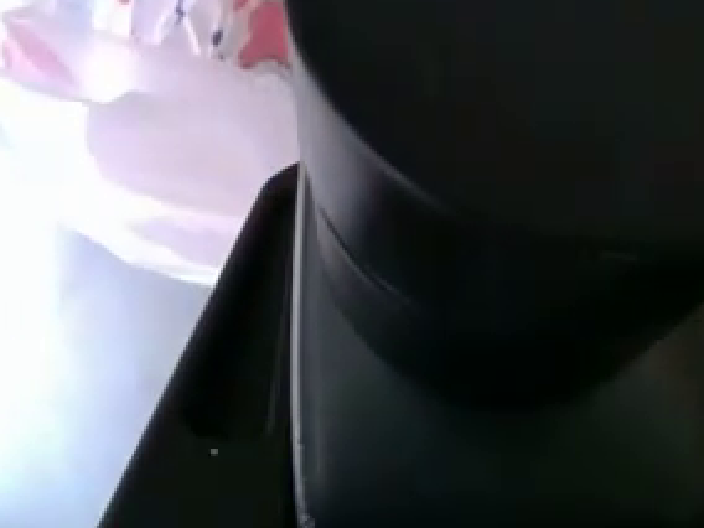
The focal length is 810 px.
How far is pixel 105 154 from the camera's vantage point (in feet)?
0.79

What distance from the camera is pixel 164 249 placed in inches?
9.90

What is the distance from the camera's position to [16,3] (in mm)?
318

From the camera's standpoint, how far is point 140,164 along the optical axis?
23.8cm
